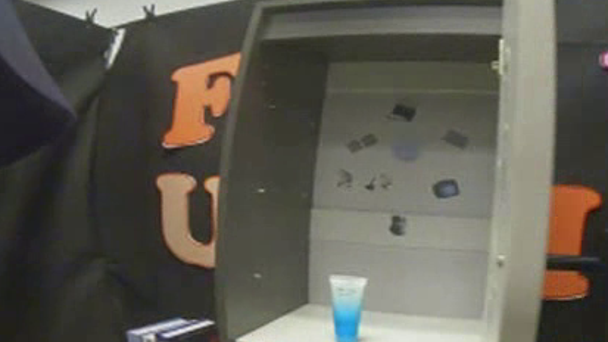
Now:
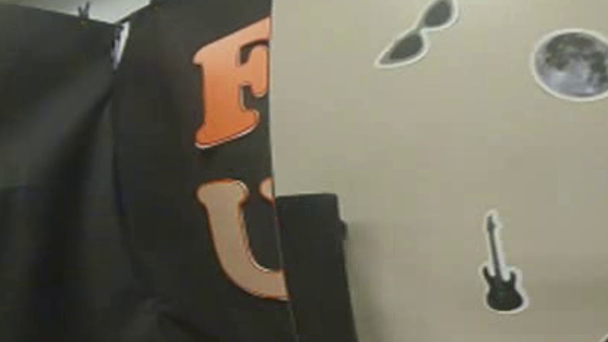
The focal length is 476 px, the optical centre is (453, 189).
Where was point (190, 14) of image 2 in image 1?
[175, 35]
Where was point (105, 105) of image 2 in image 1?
[94, 99]
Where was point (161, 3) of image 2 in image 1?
[153, 20]
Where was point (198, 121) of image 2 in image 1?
[166, 126]
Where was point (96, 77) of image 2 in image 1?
[91, 74]
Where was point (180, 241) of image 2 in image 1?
[134, 215]
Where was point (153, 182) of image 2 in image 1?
[122, 167]
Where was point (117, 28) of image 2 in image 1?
[113, 33]
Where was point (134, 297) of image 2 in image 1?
[88, 262]
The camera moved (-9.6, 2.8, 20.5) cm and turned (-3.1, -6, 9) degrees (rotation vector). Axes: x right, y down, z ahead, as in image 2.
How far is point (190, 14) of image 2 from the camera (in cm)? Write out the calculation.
In image 1: (175, 35)
Lens distortion: too large to triangulate
Depth by eye ~ 94.1 cm
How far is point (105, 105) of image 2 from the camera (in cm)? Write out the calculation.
In image 1: (94, 99)
Lens distortion: too large to triangulate
Depth by eye ~ 92.0 cm
